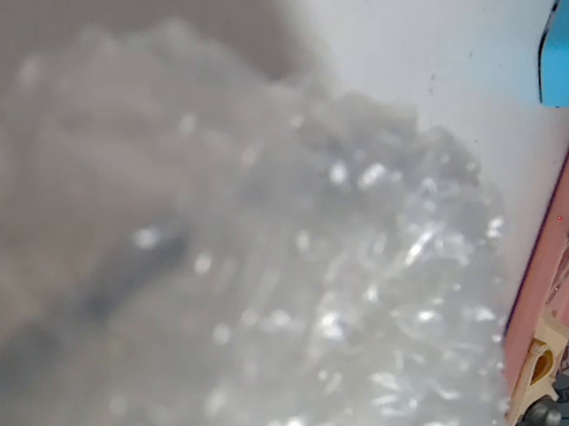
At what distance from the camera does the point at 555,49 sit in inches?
12.51

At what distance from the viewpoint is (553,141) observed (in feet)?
1.340

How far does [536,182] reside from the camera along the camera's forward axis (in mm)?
397

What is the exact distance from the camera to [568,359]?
76.0 cm

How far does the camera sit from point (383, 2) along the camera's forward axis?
15.4 centimetres

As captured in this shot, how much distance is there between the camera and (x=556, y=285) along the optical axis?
52.3 cm
